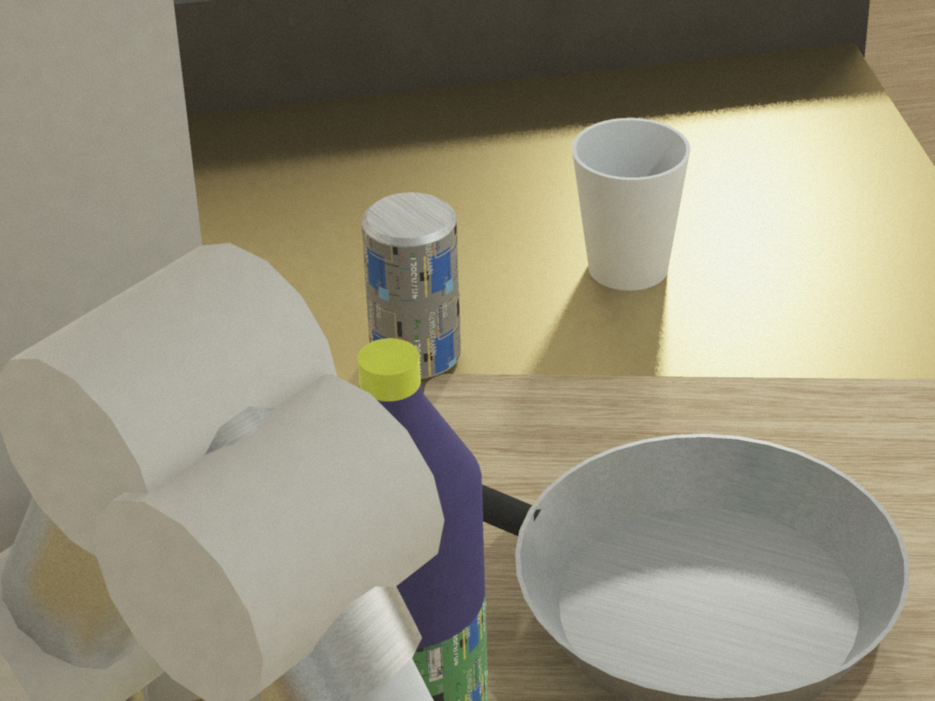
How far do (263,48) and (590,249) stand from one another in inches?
15.07

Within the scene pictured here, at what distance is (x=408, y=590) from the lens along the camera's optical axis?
1099 mm

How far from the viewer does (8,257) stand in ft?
3.607

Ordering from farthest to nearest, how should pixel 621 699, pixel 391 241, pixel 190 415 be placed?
1. pixel 391 241
2. pixel 621 699
3. pixel 190 415

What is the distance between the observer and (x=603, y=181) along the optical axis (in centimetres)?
158.1

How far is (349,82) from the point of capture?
1.883 meters

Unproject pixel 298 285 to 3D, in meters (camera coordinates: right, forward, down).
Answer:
(-0.128, 1.663, -0.050)

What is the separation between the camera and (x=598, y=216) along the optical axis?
5.273ft

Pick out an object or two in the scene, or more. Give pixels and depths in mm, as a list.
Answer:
- can (414,276): 1505 mm

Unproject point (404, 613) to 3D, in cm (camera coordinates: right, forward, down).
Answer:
(-2.7, 94.9, 11.4)

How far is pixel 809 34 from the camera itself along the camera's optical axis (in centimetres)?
193.3

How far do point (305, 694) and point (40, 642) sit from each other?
0.214m

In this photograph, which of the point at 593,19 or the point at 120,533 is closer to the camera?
the point at 120,533

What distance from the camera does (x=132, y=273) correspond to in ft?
3.700

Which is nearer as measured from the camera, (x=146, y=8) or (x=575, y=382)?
(x=146, y=8)

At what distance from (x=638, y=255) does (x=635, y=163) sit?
79 millimetres

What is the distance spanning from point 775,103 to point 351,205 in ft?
1.261

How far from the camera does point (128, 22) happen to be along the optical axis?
104.7cm
